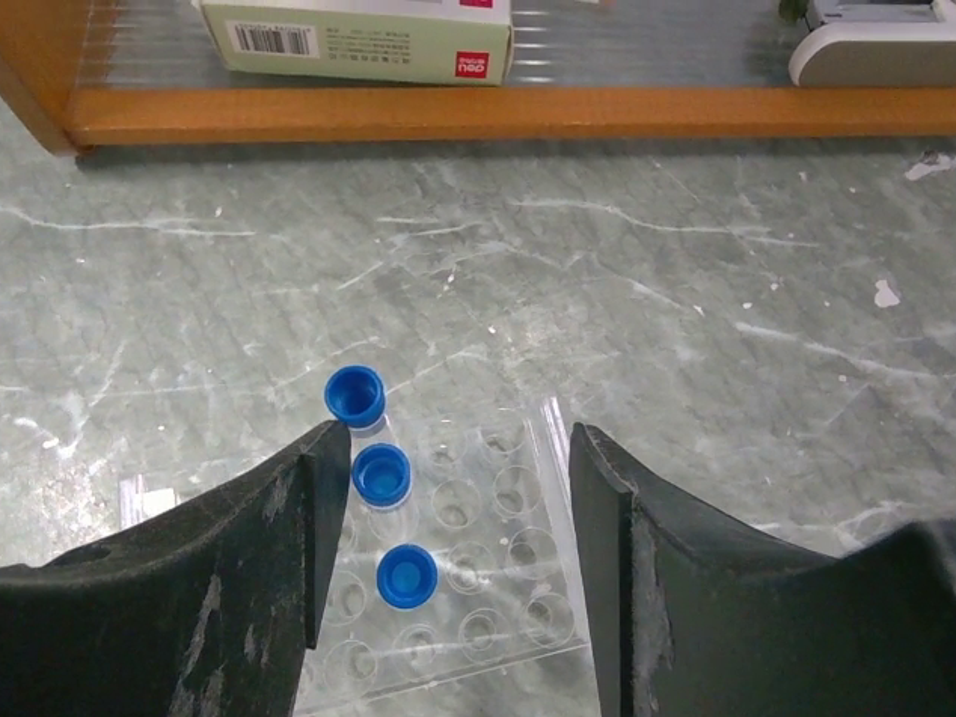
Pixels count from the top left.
Suppose a camera move to centre the white stapler is too large. Which side of centre will the white stapler end up on, right or left?
A. left B. right
A. left
Hit the white stapler from its left side, as seen in the image: would it move toward the picture's middle?
A. no B. yes
A. no
